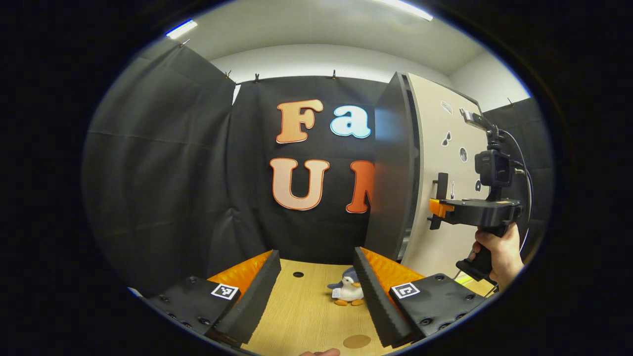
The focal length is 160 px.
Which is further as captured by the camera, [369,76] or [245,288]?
[369,76]

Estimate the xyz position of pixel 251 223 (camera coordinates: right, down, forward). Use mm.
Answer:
(-384, 302, 870)

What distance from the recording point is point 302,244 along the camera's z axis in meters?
0.842

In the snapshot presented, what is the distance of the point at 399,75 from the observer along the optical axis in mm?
337

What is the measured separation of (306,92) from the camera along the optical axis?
864 mm

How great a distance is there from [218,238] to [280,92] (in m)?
1.071

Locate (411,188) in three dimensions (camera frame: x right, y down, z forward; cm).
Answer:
(23.5, 2.5, 33.7)

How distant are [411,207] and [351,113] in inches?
28.50

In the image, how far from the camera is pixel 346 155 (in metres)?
0.823

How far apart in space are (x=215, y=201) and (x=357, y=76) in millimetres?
1272

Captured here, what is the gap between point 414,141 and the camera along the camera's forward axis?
33.3 centimetres

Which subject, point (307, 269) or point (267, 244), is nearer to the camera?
point (307, 269)

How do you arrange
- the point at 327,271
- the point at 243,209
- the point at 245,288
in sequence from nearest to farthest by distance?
the point at 245,288 → the point at 327,271 → the point at 243,209

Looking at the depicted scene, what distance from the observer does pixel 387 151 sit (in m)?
0.506

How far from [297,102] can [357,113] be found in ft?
1.232

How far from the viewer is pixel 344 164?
32.19 inches

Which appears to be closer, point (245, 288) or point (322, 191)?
point (245, 288)

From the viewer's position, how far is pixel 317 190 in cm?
82.5

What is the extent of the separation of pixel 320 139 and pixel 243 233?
770 mm

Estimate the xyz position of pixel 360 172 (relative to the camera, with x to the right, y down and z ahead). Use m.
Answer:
(0.230, -0.041, 0.784)

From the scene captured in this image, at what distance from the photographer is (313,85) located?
863 millimetres

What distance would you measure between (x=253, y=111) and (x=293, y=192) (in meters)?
0.631

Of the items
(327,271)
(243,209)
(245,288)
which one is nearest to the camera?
(245,288)
